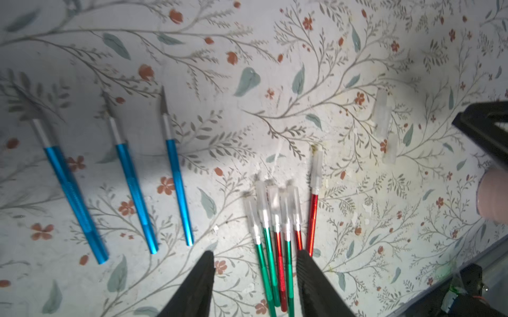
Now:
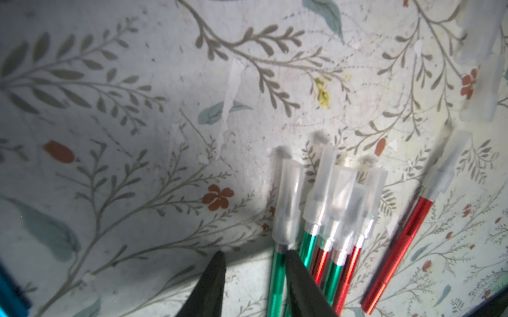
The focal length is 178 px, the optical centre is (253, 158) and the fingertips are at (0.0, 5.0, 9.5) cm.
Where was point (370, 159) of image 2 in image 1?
[338, 181]
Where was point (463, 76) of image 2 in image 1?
[380, 142]
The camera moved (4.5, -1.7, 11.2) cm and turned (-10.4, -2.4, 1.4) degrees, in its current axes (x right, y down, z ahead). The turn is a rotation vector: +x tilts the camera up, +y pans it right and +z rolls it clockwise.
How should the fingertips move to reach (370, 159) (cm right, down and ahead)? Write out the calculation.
Same point in image 1: (338, 181)
Lens distortion: small
Corrected for the turn = (338, 181) rotated by (10.4, 2.4, -1.4) degrees = (347, 146)
Parallax in x = 347 - 370 = -23 px
Pixels from centre = 347 - 253 = 94 px
Depth = (focal length × move right - pixels from centre × move ahead) / parallax = (178 × 4.5 - 94 × 11.2) / (-23) = (801 - 1052.8) / (-23) = -251.8 / (-23) = 10.9 cm
Right of the camera = (x - centre x) × depth / focal length = (370 - 253) × 10.9 / 178 = 7.2 cm
Down from the camera = (y - centre y) × depth / focal length = (159 - 158) × 10.9 / 178 = 0.1 cm
Offset = (right, down, depth) - fingertips = (7.2, 0.1, 10.9) - (0.0, 5.0, 9.5) = (7.2, -4.9, 1.4) cm
Between the fingers? no
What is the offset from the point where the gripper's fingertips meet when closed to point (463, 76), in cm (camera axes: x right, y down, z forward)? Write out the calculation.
Same point in image 1: (380, 142)
Lens distortion: small
Corrected for the turn = (380, 142) rotated by (10.4, 2.4, -1.4) degrees = (396, 104)
Parallax in x = 396 - 463 = -67 px
Pixels from centre = 396 - 253 = 143 px
Depth = (focal length × move right - pixels from centre × move ahead) / parallax = (178 × 4.5 - 143 × 11.2) / (-67) = (801 - 1601.6) / (-67) = -800.6 / (-67) = 11.9 cm
Right of the camera ≈ 14.1 cm
Down from the camera ≈ -5.2 cm
Offset = (right, down, depth) - fingertips = (14.1, -5.2, 11.9) - (0.0, 5.0, 9.5) = (14.1, -10.2, 2.4) cm
Between the fingers? no
